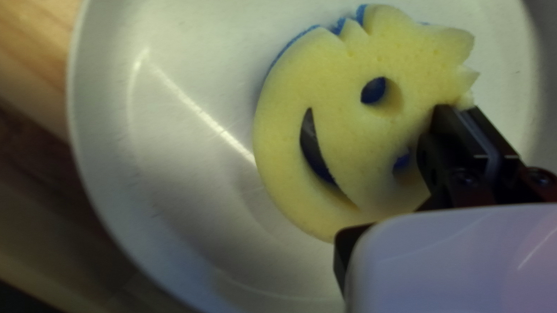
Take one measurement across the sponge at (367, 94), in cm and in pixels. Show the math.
Physical size ≈ 10.3 cm
Endpoints: (302, 229), (406, 15)
Size in pixels = √((406 - 302)² + (229 - 15)²) = 238 px
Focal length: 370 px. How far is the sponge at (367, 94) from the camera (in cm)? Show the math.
Distance = focal length × physical size / size in pixels = 370 × 10.3 / 238 = 16.0 cm
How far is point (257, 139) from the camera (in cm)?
16.1
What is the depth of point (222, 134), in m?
0.191
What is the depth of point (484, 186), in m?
0.109
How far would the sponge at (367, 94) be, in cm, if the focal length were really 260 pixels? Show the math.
Distance = focal length × physical size / size in pixels = 260 × 10.3 / 238 = 11.3 cm
